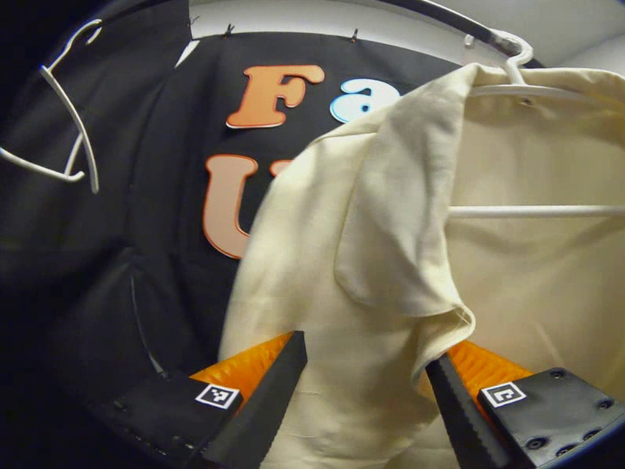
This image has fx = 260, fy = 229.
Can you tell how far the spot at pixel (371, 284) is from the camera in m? 0.128 m
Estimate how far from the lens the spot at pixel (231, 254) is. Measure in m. 0.672 m
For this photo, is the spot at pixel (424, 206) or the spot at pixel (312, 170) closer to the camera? the spot at pixel (424, 206)
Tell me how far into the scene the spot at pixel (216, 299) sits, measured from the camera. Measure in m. 0.678 m
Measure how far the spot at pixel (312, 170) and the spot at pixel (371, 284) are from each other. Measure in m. 0.092 m
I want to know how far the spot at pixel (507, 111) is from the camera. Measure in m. 0.118 m
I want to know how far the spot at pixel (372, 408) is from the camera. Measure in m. 0.122 m
